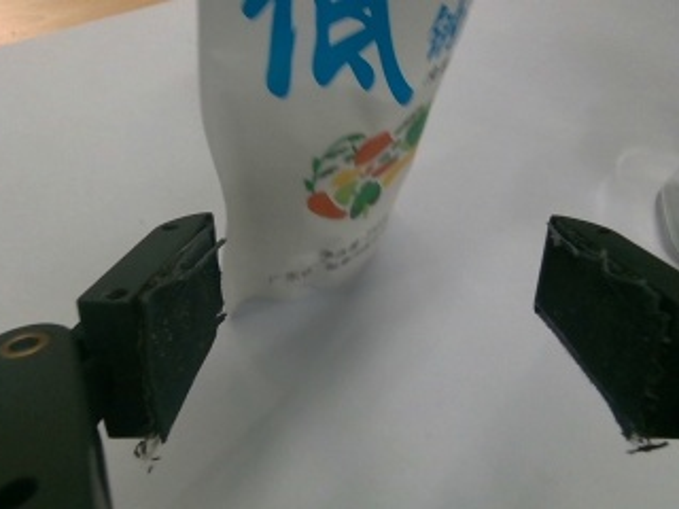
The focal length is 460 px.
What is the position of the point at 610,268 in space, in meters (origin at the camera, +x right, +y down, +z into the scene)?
(0.050, 0.003, 0.083)

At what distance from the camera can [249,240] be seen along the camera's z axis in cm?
15.1

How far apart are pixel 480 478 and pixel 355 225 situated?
3.72 inches

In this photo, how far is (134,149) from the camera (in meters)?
0.221

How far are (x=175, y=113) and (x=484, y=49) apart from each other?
218 millimetres

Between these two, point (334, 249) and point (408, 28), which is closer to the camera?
point (408, 28)

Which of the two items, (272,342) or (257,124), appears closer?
(257,124)

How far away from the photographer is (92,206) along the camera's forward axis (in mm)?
198

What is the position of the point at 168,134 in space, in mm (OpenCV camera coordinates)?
(-85, -60, 230)

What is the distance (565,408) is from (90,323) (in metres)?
0.166

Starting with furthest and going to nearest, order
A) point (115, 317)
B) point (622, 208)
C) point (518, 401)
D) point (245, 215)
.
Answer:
point (622, 208)
point (518, 401)
point (245, 215)
point (115, 317)

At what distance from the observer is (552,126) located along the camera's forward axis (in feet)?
0.916

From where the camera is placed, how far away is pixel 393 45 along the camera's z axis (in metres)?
0.108

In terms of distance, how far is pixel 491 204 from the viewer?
0.758 ft

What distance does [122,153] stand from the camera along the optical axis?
219 millimetres

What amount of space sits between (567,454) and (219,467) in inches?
4.72

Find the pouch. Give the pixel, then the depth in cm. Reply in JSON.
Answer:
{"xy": [325, 136], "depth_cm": 12.0}

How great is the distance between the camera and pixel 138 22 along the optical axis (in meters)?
0.289
